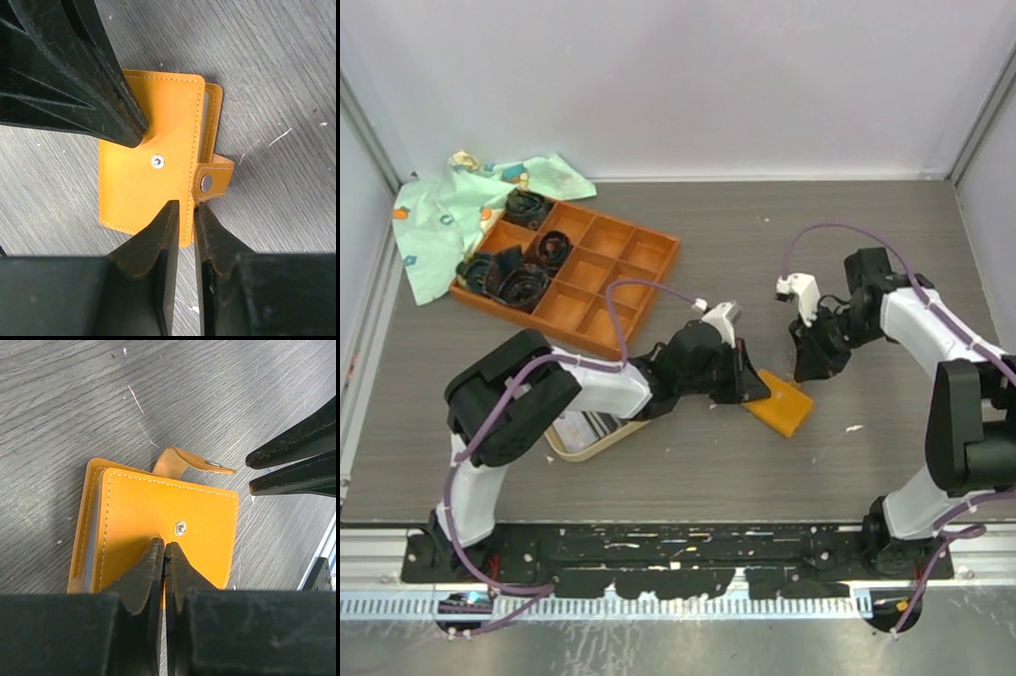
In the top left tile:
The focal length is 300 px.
From the wrist camera view, is the stud seen at (157,161) on the gripper's left side? -> Yes
From the wrist camera view, is the card holder seen at (129,188) on the gripper's left side? -> Yes
From the wrist camera view, is the strap seen at (214,180) on the gripper's left side? -> No
With 6.9 centimeters more along my pointing direction, would I still be short of the strap seen at (214,180)? -> No
What's the approach-axis offset to the stud seen at (157,161) from the fingertips? -> 3.8 centimeters
With 7 centimeters more along my pointing direction, would I still be short of the card holder seen at (129,188)? -> No
